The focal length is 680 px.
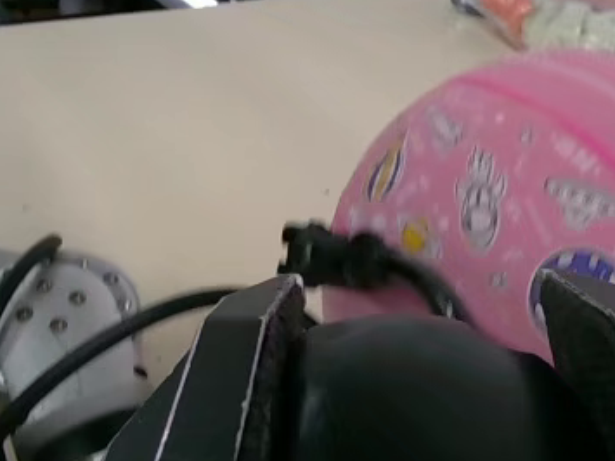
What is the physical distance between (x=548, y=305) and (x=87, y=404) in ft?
0.528

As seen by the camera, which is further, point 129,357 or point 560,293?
point 129,357

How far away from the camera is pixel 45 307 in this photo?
23.6 centimetres

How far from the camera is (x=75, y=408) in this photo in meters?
0.209

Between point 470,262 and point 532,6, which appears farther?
point 532,6

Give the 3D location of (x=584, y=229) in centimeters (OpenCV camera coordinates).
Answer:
(7.8, 0.0, 18.3)

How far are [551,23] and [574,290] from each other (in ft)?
2.149

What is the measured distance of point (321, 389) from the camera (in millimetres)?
73

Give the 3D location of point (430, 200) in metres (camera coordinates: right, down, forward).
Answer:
(0.038, -0.009, 0.207)

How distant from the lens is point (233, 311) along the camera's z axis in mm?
82

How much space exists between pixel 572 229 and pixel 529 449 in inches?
5.08

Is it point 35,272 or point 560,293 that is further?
point 35,272

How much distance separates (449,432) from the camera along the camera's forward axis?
0.225ft

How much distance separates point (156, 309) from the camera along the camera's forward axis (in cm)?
20.5

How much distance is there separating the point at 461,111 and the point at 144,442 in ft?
0.586

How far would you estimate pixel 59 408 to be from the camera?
0.682ft

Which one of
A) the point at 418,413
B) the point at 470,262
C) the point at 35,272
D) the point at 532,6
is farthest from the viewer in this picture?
the point at 532,6

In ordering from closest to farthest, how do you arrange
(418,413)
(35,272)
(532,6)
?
(418,413), (35,272), (532,6)

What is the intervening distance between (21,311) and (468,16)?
0.725 metres

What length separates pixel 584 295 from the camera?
3.12 inches

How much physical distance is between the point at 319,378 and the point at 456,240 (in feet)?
0.429

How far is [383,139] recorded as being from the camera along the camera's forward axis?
9.55 inches

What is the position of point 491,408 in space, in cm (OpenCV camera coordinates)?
(2.0, 1.9, 7.2)
